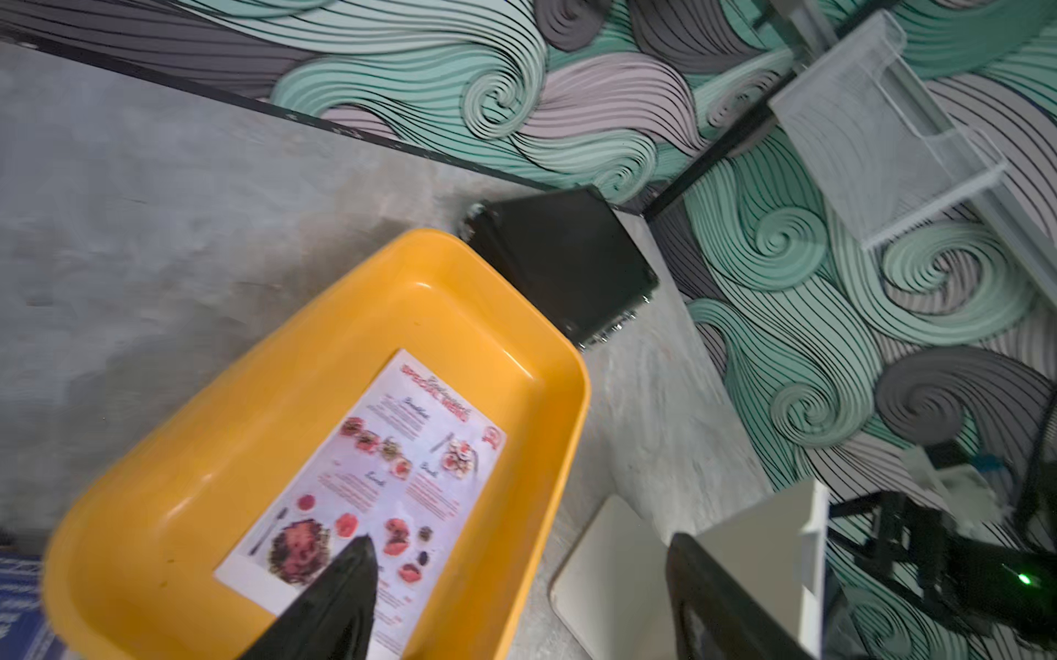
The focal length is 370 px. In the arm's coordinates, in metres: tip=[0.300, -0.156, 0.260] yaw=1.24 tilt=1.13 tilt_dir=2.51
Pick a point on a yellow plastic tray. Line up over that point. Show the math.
Yellow plastic tray: at (141, 542)
Going straight down, the gripper lands at: (341, 576)
Error right in the picture ≈ -0.121 m
Error up in the picture ≈ 0.016 m
Picture right, in the arm's axes = (cos(yaw), sin(yaw)) = (cos(1.24), sin(1.24)) = (0.325, 0.946)
Picture up, in the arm's axes = (-sin(yaw), cos(yaw)) = (-0.946, 0.325)
Move = error right × picture right + error up × picture up = -0.121 × (0.325, 0.946) + 0.016 × (-0.946, 0.325) = (-0.054, -0.109) m
Goal = tip + move = (0.300, -0.156) + (-0.054, -0.109) = (0.246, -0.265) m
Length of the move = √((-0.054)² + (-0.109)²) = 0.122 m
Lined up before moving (within 0.02 m)? 0.122 ≥ 0.02, so no
